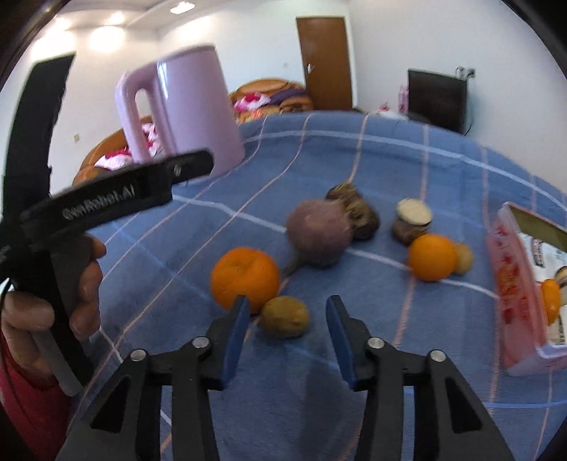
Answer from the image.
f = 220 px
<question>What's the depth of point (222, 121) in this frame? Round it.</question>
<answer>28 cm</answer>
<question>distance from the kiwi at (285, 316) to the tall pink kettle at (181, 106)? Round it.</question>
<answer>29 cm</answer>
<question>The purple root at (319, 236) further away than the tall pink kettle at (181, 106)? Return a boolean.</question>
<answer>False</answer>
